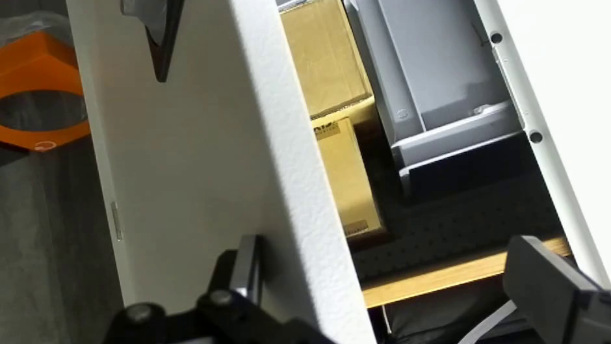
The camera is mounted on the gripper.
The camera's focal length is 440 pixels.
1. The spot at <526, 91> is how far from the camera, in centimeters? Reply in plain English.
The spot at <526, 91> sits 59.9 centimeters from the camera.
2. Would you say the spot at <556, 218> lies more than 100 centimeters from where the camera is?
no
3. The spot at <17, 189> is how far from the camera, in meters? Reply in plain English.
The distance between the lens and the spot at <17, 189> is 1.108 meters.
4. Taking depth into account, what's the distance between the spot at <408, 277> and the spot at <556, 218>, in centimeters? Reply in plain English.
distance from the spot at <408, 277> to the spot at <556, 218> is roughly 21.5 centimeters
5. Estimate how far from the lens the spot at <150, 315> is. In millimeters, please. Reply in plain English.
In this image, the depth of the spot at <150, 315> is roughly 104 millimeters.
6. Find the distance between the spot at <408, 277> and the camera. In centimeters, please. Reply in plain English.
The spot at <408, 277> appears at a camera distance of 65.6 centimeters.
